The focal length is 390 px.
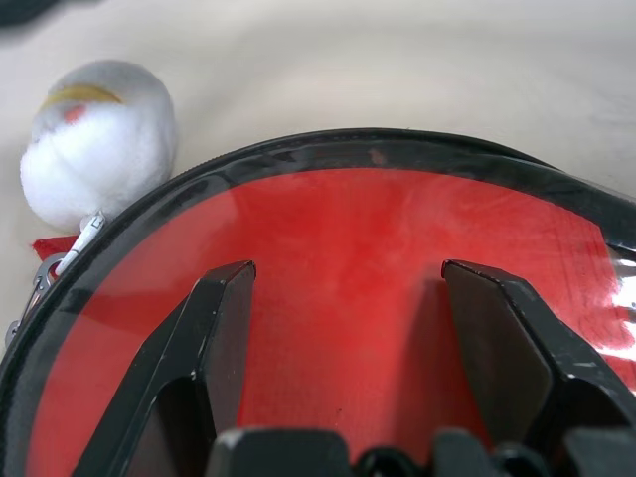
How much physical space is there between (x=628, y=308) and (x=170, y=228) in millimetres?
133

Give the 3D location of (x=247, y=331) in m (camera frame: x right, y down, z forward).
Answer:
(-0.019, 0.024, 0.104)

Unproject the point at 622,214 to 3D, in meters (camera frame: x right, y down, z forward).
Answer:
(0.088, -0.008, 0.111)

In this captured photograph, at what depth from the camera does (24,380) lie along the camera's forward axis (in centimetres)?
10.1

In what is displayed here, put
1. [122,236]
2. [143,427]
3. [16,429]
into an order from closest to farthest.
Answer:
[143,427] → [16,429] → [122,236]

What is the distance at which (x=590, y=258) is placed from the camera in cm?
10.7

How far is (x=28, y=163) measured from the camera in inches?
5.25

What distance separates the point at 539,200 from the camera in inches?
4.74

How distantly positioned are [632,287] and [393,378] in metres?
0.068

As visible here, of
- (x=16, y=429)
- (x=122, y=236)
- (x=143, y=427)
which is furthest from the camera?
(x=122, y=236)

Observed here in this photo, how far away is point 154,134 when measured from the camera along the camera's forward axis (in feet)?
0.485

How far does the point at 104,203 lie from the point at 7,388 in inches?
2.50

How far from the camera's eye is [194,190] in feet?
0.444

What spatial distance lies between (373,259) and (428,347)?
30mm

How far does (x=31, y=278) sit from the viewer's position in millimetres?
129

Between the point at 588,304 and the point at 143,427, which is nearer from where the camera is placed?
the point at 143,427

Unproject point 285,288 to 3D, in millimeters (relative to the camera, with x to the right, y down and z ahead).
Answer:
(-9, 14, 113)

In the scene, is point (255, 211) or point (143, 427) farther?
point (255, 211)

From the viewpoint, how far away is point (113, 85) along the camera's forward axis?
146 mm

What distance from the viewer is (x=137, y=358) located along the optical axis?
0.210ft

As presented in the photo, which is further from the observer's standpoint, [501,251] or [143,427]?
[501,251]

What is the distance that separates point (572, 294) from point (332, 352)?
65mm

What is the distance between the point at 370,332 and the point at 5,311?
0.369ft
